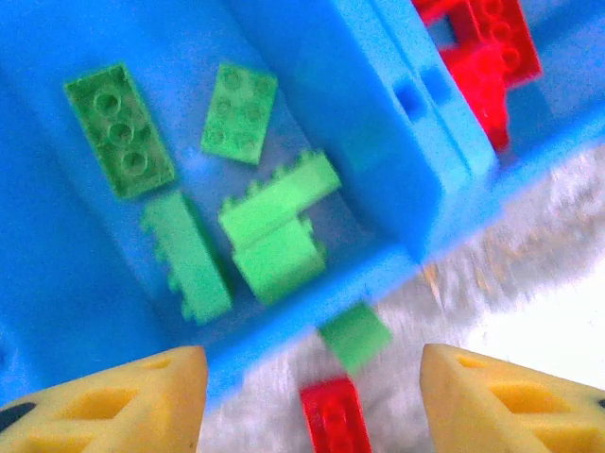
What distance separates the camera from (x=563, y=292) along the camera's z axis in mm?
248

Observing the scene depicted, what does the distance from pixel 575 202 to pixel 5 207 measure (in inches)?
12.31

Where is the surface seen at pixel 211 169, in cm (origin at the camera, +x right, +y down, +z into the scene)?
(-5.5, -3.3, 21.2)

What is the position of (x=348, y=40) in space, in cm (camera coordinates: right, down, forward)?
(1.3, -5.9, 11.6)

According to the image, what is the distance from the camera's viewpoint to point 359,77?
0.124 m

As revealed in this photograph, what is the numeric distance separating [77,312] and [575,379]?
0.299 meters

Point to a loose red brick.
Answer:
(336, 421)

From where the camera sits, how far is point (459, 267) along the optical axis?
23.7cm

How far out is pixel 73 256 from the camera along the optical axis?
152 millimetres

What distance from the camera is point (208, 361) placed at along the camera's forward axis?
6.62 inches

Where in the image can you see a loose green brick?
[354, 335]

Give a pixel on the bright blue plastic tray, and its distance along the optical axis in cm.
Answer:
(378, 103), 12.2 cm

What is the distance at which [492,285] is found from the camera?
240 millimetres

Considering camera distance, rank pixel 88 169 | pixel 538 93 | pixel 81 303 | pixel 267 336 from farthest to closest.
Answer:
pixel 538 93, pixel 88 169, pixel 267 336, pixel 81 303

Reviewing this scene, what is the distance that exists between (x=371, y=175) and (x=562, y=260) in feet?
0.567

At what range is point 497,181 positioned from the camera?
0.180 metres

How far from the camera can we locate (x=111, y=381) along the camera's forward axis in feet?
0.235

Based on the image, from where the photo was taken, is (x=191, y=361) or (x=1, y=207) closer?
(x=191, y=361)

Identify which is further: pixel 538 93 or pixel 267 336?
pixel 538 93

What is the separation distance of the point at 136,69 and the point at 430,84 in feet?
0.550
